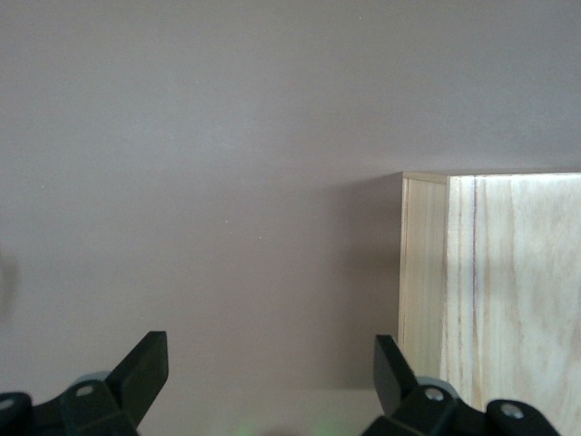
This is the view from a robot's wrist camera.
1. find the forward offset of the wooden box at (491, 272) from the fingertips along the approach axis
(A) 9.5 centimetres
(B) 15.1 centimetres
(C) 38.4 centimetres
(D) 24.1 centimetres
D
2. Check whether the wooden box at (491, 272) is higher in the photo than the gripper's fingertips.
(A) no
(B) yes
B
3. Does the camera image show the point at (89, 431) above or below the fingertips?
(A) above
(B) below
B
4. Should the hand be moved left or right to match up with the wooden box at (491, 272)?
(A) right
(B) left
A
